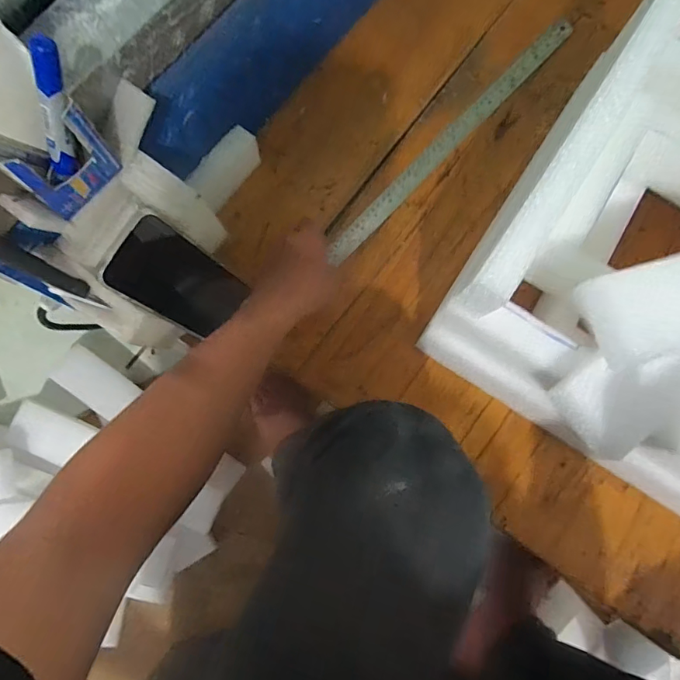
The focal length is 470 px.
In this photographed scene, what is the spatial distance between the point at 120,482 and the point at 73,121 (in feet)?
0.839

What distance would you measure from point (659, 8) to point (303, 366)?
0.485 metres

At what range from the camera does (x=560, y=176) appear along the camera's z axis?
38.4cm

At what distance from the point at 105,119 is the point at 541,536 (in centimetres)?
61.4

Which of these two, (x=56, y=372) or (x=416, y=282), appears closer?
(x=416, y=282)

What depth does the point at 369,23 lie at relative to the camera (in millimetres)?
664

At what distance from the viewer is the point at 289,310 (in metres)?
0.424

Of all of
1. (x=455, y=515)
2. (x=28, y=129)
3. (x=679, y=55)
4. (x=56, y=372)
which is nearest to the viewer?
(x=455, y=515)

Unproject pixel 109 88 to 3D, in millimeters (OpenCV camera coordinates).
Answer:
(-194, -212, 391)

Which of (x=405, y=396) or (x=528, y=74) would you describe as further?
(x=528, y=74)

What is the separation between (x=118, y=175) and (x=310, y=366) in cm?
28.6

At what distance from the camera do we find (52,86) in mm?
308

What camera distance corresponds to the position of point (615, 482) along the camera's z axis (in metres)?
0.545

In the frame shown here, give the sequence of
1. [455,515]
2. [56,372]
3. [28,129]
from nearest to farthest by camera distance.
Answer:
[455,515] < [28,129] < [56,372]

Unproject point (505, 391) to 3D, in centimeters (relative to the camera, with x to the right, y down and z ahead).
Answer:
(16.9, 5.3, 47.6)

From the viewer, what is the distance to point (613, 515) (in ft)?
1.760

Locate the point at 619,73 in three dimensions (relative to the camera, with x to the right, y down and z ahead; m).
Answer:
(0.240, -0.229, 0.402)

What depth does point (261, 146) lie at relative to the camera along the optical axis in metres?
0.616

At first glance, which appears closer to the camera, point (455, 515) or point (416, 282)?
point (455, 515)

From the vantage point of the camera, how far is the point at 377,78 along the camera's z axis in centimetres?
64.4

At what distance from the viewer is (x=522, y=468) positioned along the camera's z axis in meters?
0.545

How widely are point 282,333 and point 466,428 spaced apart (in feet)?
0.892

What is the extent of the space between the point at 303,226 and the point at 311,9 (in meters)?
0.271
